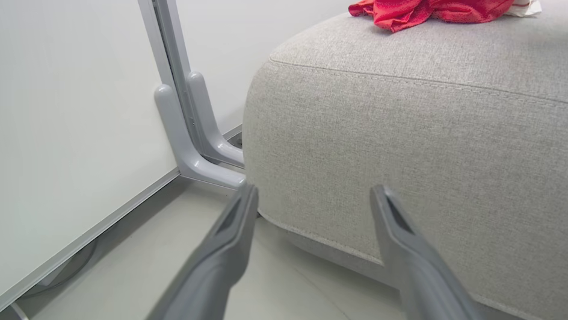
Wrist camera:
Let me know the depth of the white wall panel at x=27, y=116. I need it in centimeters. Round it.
40 cm

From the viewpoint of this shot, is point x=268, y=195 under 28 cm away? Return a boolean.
false

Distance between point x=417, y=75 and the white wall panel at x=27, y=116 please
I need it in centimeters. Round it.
47 cm

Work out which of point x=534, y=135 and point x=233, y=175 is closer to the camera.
point x=534, y=135

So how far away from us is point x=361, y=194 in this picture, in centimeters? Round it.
30 cm

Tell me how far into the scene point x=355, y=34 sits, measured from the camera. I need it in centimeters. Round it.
32 cm

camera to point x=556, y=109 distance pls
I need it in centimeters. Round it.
20 cm

